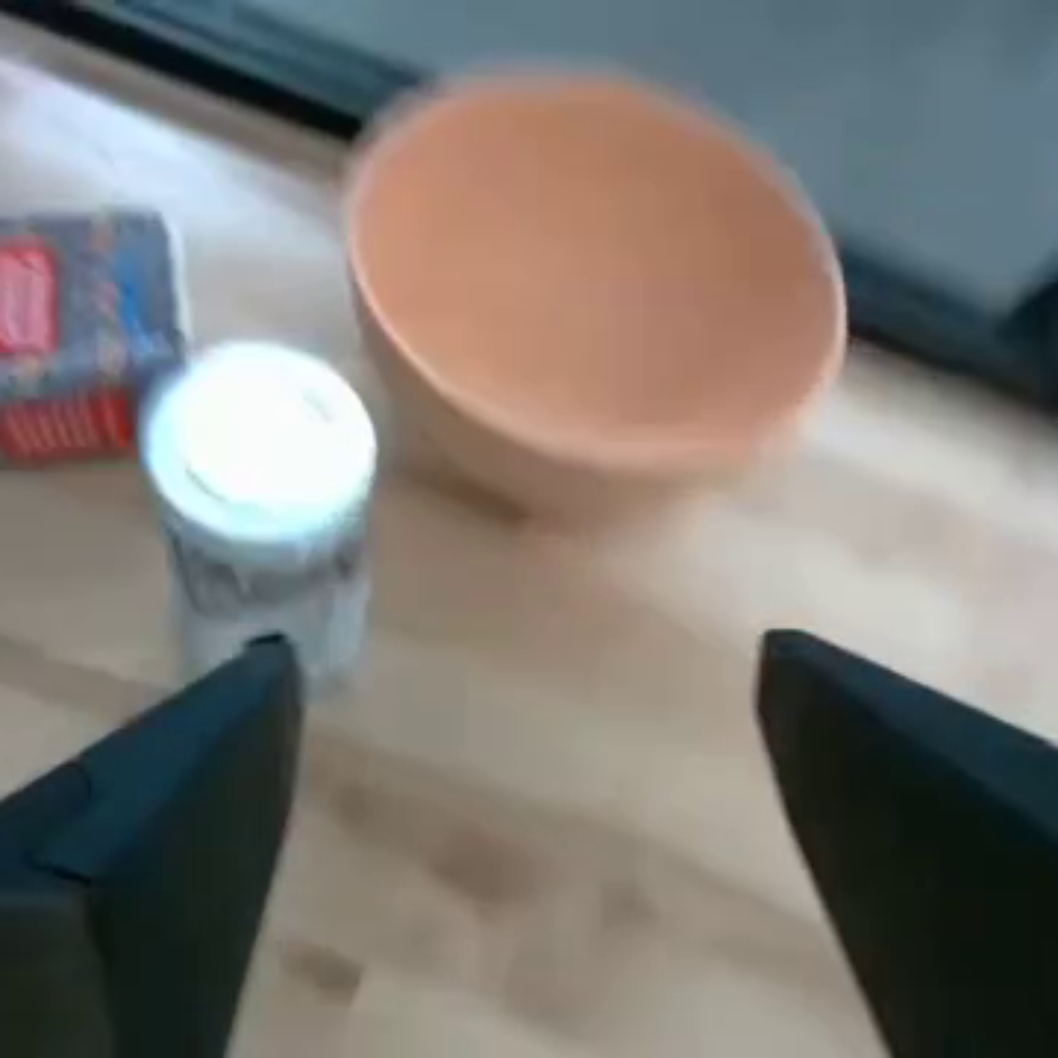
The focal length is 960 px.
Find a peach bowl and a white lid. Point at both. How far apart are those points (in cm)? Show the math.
Peach bowl: at (595, 265), depth ~ 33.5 cm
White lid: at (254, 427), depth ~ 19.0 cm
Offset in the image plane ~ 11.3 cm
Depth offset = 33.5 - 19.0 = 14.5 cm
Total distance = sqrt(offset in the image plane**2 + depth offset**2) = sqrt(11.3**2 + 14.5**2) = 18.4 cm
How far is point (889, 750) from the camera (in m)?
0.08
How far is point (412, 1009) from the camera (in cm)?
24.2
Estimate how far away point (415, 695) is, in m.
0.28
